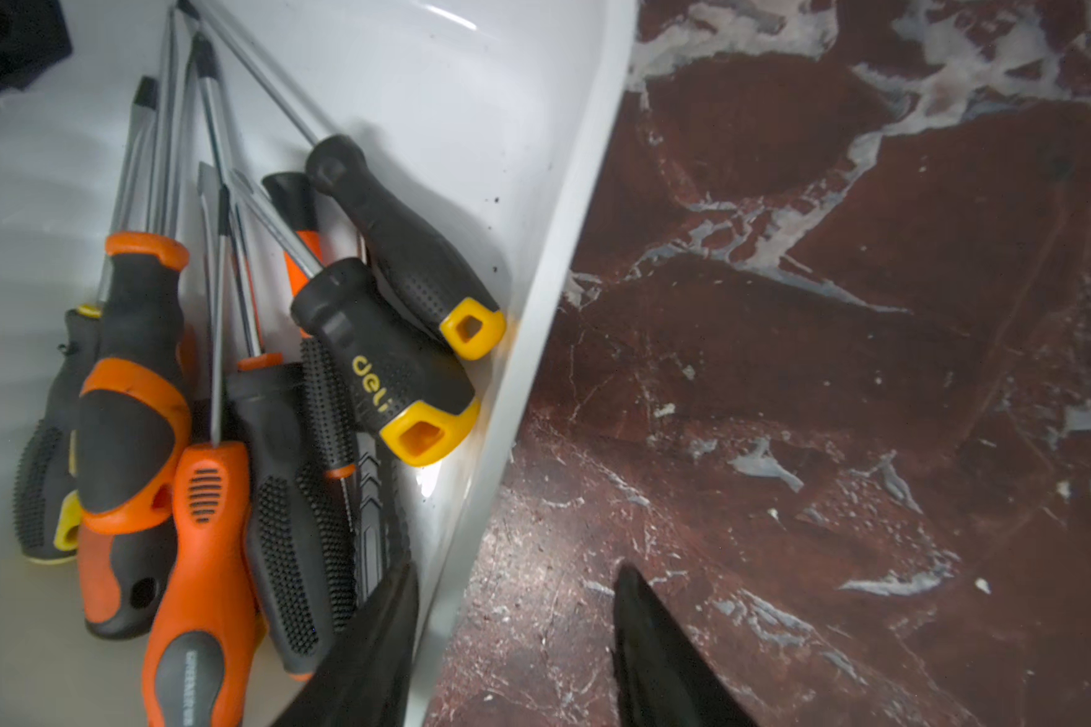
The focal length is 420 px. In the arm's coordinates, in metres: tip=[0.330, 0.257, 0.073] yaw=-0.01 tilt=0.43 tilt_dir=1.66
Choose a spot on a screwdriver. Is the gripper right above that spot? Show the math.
Screwdriver: pixel (440, 289)
Spot straight below the gripper: (520, 490)
Error right in the picture ~ -0.023 m
Error up in the picture ~ 0.066 m
Picture right, in the arm's axes = (cos(yaw), sin(yaw)) = (cos(-0.01), sin(-0.01)) = (1.000, -0.010)
Picture up, in the arm's axes = (-sin(yaw), cos(yaw)) = (0.010, 1.000)
Move = error right * picture right + error up * picture up = -0.023 * (1.000, -0.010) + 0.066 * (0.010, 1.000) = (-0.022, 0.066) m
Target = tip + move = (0.330, 0.257) + (-0.022, 0.066) = (0.308, 0.323) m
Length of the move = sqrt((-0.022)**2 + 0.066**2) = 0.070 m
Lined up (within 0.02 m)? 0.070 >= 0.02, so no
